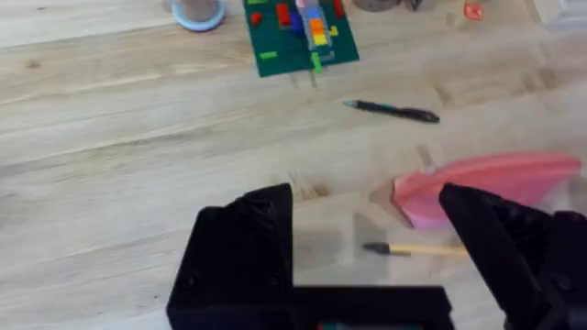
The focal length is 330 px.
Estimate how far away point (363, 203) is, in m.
0.47
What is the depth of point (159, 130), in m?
0.48
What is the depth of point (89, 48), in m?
0.50
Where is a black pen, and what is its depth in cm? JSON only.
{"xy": [420, 115], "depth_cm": 50.2}
